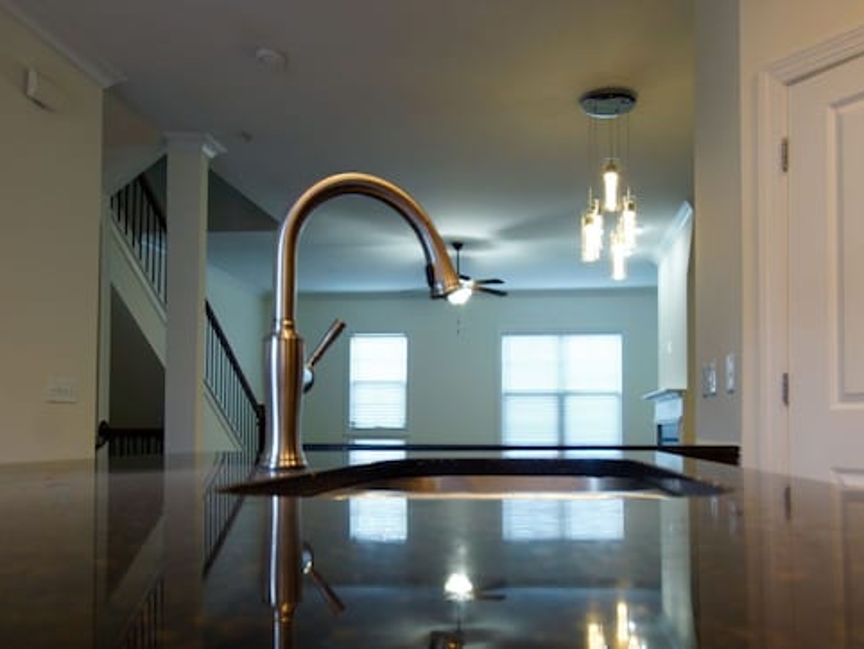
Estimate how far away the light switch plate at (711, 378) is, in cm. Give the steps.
Edge pixels: (711, 360), (711, 397)
Physical span: about 13.1 cm
Apparent span = 397 - 360 = 37 px
Focal length: about 810 px
Distance from the camera = focal length * physical span / apparent span = 810 * 13.1 / 37 = 286.8 cm
